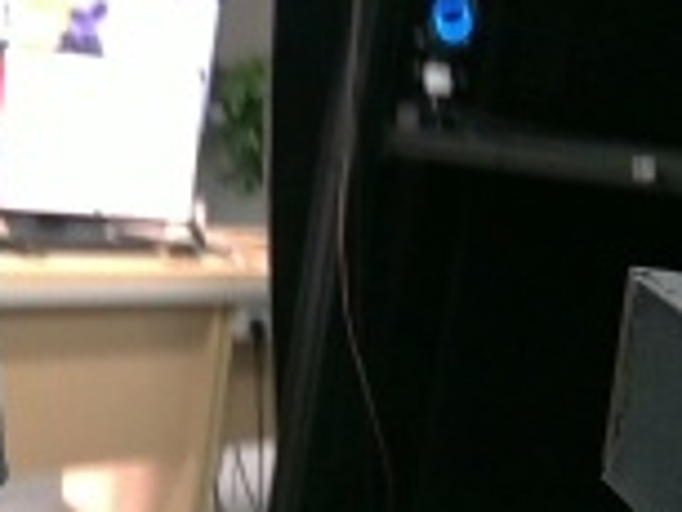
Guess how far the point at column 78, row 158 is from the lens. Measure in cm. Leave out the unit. 213
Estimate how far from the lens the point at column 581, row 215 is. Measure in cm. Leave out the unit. 142
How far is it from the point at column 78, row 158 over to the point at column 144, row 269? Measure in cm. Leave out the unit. 39
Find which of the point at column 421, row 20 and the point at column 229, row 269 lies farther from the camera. point at column 229, row 269
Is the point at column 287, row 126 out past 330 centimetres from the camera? no
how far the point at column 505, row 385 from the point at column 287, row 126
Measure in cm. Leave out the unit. 55
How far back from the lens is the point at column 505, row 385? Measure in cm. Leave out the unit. 153
